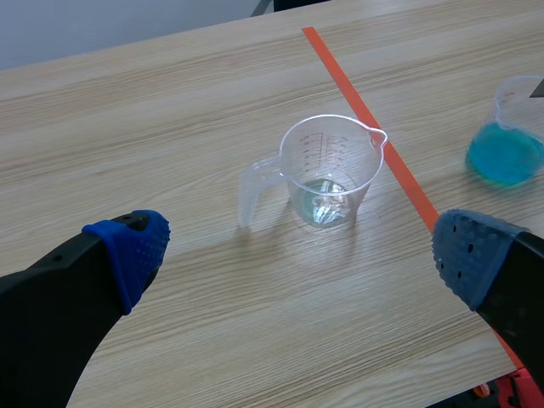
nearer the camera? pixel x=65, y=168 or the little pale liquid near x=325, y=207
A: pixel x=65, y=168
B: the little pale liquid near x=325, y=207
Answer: B
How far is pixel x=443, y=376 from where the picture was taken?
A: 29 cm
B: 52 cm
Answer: A
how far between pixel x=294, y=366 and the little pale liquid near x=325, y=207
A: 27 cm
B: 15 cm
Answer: B
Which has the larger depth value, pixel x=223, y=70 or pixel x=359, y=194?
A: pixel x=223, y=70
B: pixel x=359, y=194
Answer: A
